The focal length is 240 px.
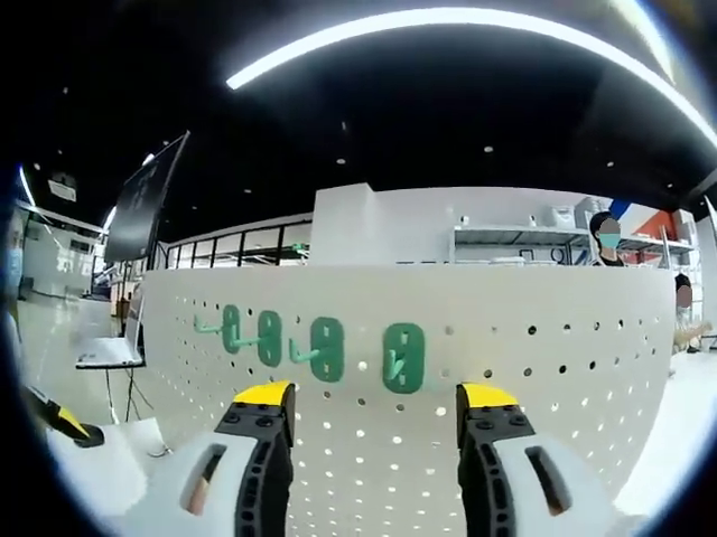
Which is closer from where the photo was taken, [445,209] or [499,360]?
[499,360]

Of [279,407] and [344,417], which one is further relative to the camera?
[344,417]

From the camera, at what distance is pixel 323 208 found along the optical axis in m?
2.924

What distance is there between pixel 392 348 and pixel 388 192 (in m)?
2.932

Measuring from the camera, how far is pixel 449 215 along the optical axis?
81.31 inches

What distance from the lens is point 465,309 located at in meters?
0.130

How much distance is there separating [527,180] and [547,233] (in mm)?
864

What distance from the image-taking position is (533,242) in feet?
6.798

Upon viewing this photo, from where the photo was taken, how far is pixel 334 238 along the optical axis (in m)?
2.795

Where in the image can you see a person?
(606, 237)

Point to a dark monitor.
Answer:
[147,201]

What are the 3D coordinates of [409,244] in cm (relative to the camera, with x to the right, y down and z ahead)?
(42.7, -34.8, 264.9)

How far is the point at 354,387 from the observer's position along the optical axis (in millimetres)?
144

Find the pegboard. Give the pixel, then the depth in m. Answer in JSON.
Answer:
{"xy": [560, 369], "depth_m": 0.104}

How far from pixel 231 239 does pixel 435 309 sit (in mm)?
4971

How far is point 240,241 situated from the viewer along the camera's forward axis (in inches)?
159.62

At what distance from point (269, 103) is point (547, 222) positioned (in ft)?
10.085

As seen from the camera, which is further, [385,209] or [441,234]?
[385,209]

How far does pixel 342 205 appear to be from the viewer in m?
2.855

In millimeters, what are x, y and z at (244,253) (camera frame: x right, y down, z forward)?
(-2398, -412, 4015)
